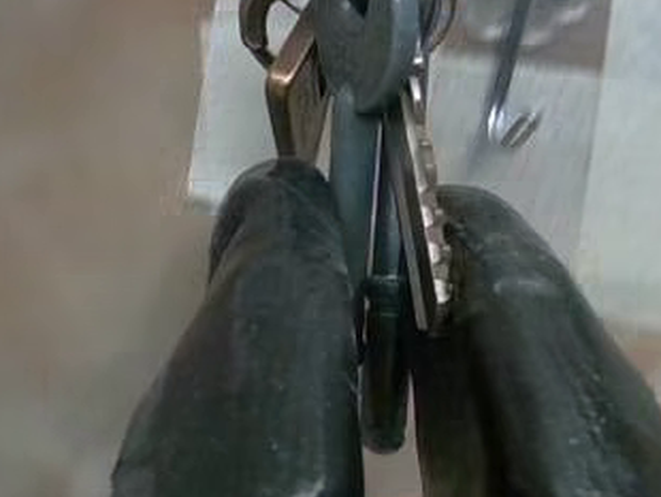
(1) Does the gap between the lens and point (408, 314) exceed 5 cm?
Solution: Yes
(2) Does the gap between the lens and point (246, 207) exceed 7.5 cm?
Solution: Yes
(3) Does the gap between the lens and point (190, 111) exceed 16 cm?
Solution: No
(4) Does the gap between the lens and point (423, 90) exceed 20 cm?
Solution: No
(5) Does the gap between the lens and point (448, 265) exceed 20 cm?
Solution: No
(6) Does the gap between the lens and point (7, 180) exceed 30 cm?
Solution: No
